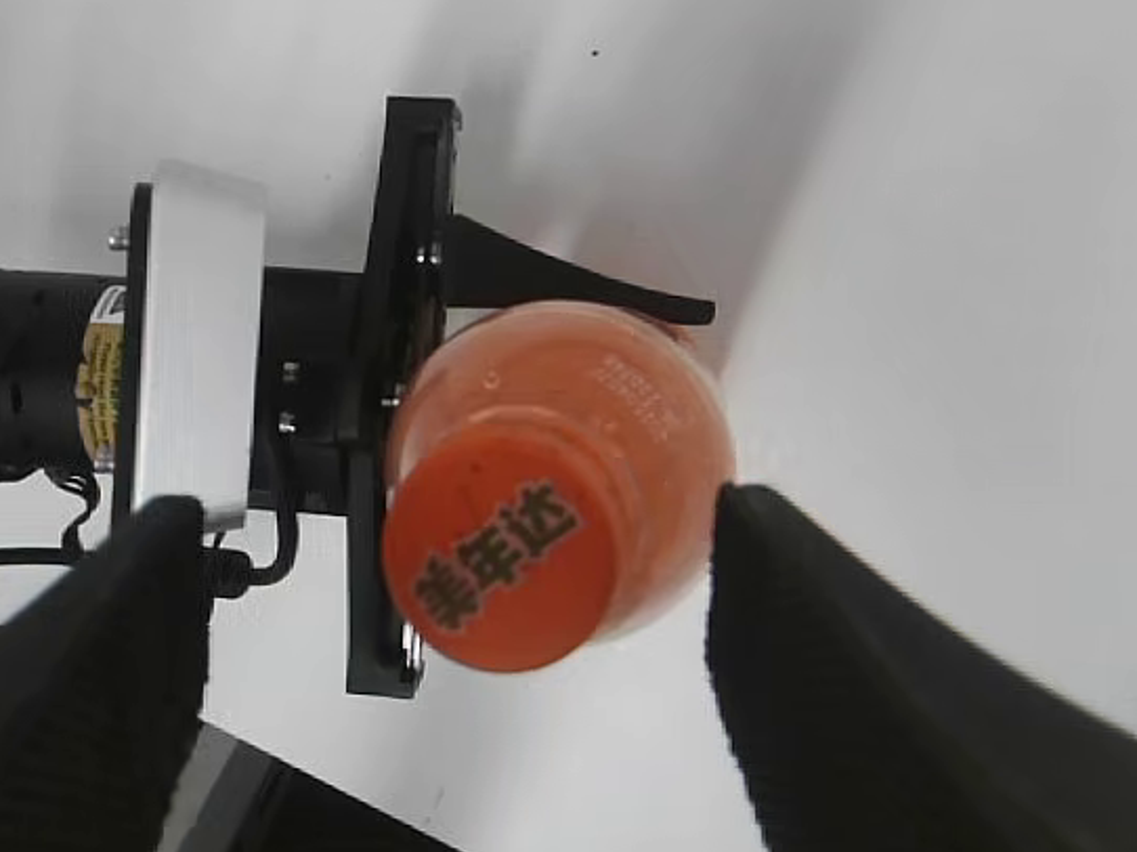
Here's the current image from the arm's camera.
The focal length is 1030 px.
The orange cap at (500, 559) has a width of 2.9 cm.
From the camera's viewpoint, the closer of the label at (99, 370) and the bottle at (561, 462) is the bottle.
